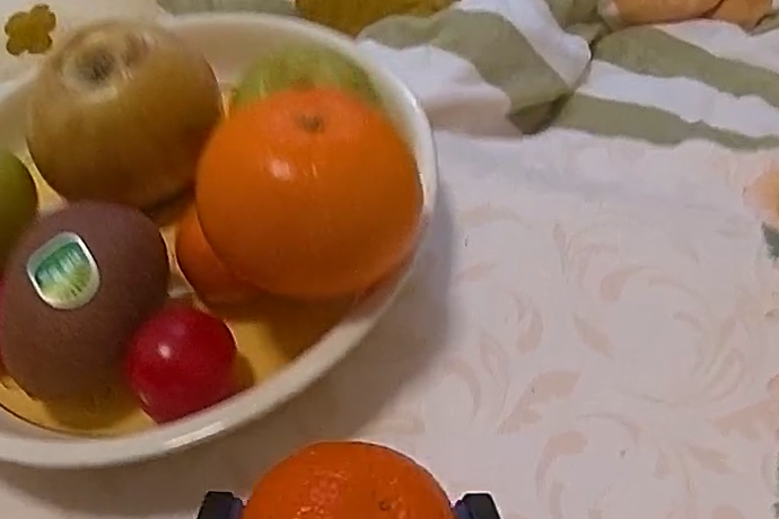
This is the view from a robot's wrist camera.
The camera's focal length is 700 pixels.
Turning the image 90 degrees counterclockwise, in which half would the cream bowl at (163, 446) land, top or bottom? bottom
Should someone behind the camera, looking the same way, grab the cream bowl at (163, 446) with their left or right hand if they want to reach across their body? right
